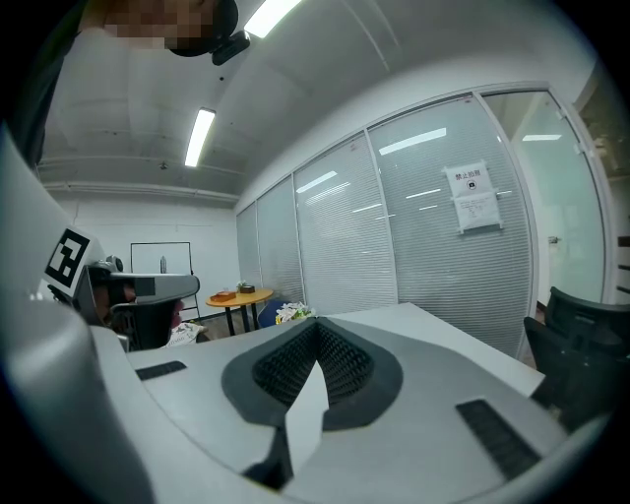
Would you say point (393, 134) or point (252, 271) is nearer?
point (393, 134)

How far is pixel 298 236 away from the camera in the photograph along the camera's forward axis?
6.411ft

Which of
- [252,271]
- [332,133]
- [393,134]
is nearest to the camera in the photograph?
[393,134]

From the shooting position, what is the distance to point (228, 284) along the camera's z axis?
10.899 ft

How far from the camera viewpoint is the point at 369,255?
1312mm

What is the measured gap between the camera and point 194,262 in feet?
9.484

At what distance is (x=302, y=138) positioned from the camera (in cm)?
190.8

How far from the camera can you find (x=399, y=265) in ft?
3.713

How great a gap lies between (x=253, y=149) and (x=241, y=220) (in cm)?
175.4

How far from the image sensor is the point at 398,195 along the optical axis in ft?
3.648

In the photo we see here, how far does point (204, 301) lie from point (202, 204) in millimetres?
2432

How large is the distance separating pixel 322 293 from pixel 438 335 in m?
1.284

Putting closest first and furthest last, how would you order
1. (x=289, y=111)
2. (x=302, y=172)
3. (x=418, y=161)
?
(x=418, y=161), (x=302, y=172), (x=289, y=111)

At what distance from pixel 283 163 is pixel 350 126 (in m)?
1.246

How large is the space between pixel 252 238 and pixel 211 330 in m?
2.080

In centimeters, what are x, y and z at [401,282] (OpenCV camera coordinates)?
(70.6, 27.8, 112.1)

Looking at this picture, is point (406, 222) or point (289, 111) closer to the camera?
point (406, 222)

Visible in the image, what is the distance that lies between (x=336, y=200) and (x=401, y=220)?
2.332ft

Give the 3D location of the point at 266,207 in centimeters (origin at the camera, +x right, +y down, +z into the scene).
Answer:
(-90.0, -75.1, 256.6)

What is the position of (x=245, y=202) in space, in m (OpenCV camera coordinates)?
(-1.670, -1.101, 3.255)

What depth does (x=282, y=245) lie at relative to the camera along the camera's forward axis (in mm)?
2226

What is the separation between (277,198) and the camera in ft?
7.633

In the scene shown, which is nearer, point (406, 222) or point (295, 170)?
point (406, 222)
